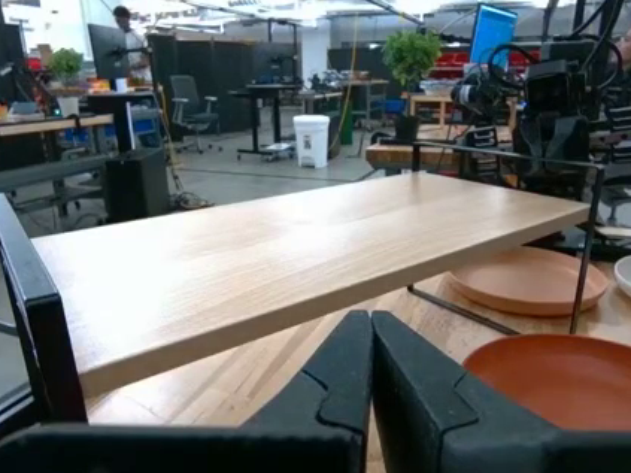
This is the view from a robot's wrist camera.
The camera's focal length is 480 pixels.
Operator: Taking depth into account, what's the distance between the spot at (x=427, y=118) and the spot at (x=445, y=106)?
Robot: 0.09m.
Operator: Now determine: the spot at (x=366, y=75) or the spot at (x=445, y=106), which is farther from the camera?
Robot: The spot at (x=366, y=75).
Operator: i need the depth for the spot at (x=584, y=158)
Robot: 0.51m.
Operator: Tell me the distance from the viewpoint to the spot at (x=427, y=118).
Robot: 2.13m.
Operator: The spot at (x=321, y=149) and the spot at (x=76, y=261): which is further from the camera?
Robot: The spot at (x=321, y=149).
Operator: Where along the depth axis is the spot at (x=105, y=209), counting from the camera?
Robot: 3.66m.
Operator: How far would I have to move to get from the spot at (x=76, y=261) to the spot at (x=105, y=209) in a straight line?
Robot: 3.66m.
